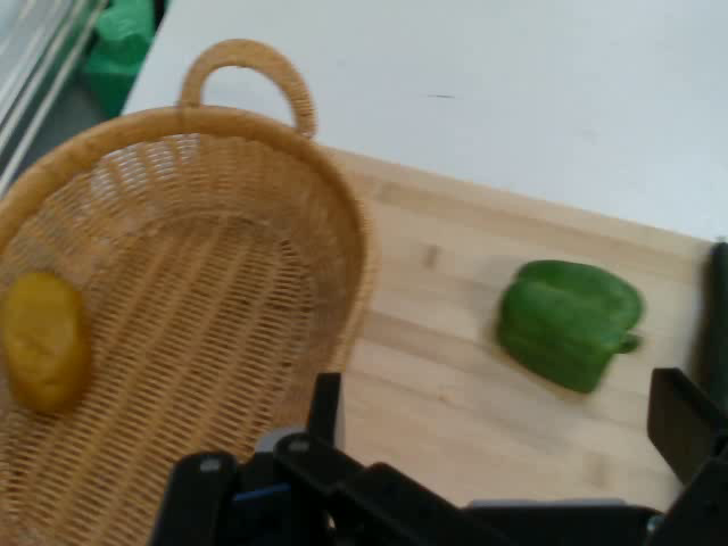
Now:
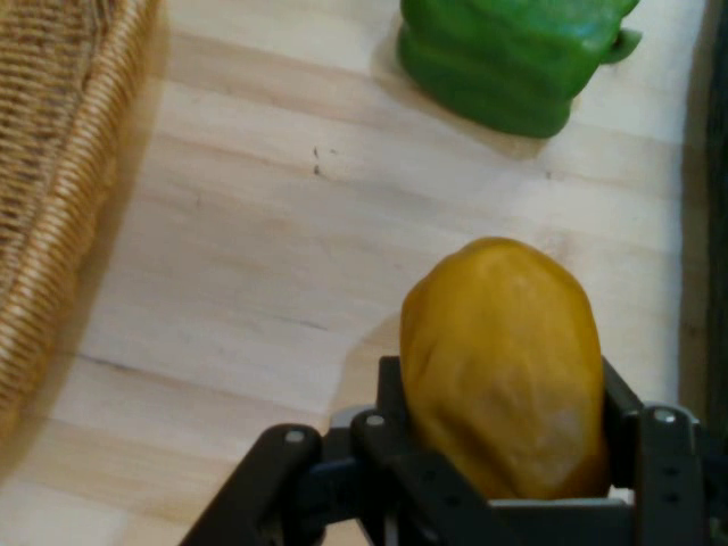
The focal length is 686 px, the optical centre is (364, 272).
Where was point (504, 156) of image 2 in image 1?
[561, 401]
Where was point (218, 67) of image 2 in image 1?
[386, 330]
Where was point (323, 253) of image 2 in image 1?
[443, 451]
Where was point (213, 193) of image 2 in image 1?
[377, 407]
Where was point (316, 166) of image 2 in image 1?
[441, 396]
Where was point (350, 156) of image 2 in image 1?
[463, 391]
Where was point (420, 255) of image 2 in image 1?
[504, 459]
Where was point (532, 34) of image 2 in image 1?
[574, 336]
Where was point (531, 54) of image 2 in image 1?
[574, 346]
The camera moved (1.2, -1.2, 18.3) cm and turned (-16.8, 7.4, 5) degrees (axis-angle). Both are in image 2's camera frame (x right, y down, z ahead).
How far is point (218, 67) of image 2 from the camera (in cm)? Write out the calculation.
Match in image 1: (386, 330)
Lens distortion: small
Corrected for the turn = (386, 330) rotated by (16.8, -7.4, -5) degrees = (292, 128)
Shift in x = 292 - 218 = 74 px
Pixels from centre = 292 - 364 = -72 px
Depth = (focal length × move right - pixels from centre × move ahead) / shift = (686 × 1.2 - (-72) × 18.3) / 74 = (823.2 - (-1317.6)) / 74 = 2140.8 / 74 = 28.9 cm
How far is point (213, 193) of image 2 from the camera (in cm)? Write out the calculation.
Match in image 1: (377, 407)
Lens distortion: small
Corrected for the turn = (377, 407) rotated by (16.8, -7.4, -5) degrees = (291, 206)
Shift in x = 291 - 213 = 78 px
Pixels from centre = 291 - 364 = -73 px
Depth = (focal length × move right - pixels from centre × move ahead) / shift = (686 × 1.2 - (-73) × 18.3) / 78 = (823.2 - (-1335.9)) / 78 = 2159.1 / 78 = 27.7 cm
